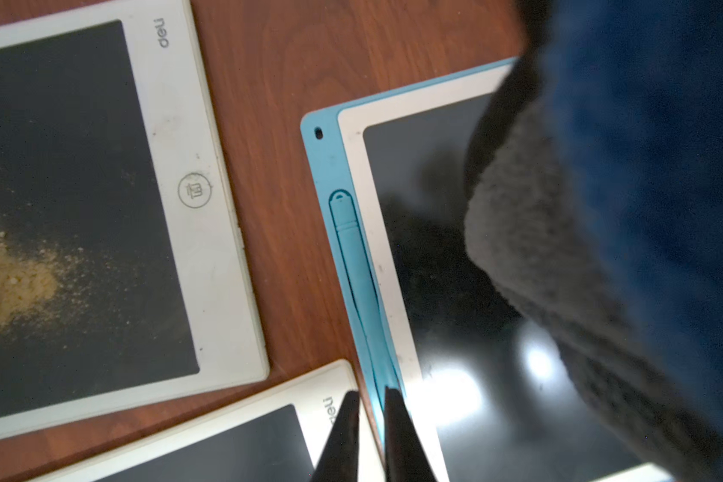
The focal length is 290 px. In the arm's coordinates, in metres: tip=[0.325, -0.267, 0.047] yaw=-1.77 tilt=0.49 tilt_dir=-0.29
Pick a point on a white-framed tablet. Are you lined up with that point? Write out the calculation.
White-framed tablet: pixel (257, 441)
Going straight down, the gripper lands at: (371, 362)
Error right in the picture ≈ -0.050 m
Error up in the picture ≈ -0.032 m
Picture right, in the arm's axes = (cos(yaw), sin(yaw)) = (cos(-1.77), sin(-1.77)) = (-0.198, -0.980)
Picture up, in the arm's axes = (-sin(yaw), cos(yaw)) = (0.980, -0.198)
Move = error right · picture right + error up · picture up = -0.050 · (-0.198, -0.980) + (-0.032) · (0.980, -0.198) = (-0.021, 0.055) m
Target = tip + move = (0.325, -0.267) + (-0.021, 0.055) = (0.304, -0.212) m
Distance to move = √((-0.021)² + 0.055²) = 0.059 m
Lined up (within 0.02 m)? 0.059 ≥ 0.02, so no
